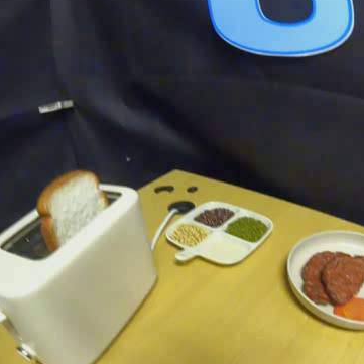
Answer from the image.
The depth of pixel (192, 244) is 21 inches.
The depth of the wooden counter @ (236, 334) is 14 inches.
The depth of pixel (93, 61) is 36 inches.
The depth of pixel (309, 168) is 26 inches.
The depth of pixel (161, 313) is 16 inches.
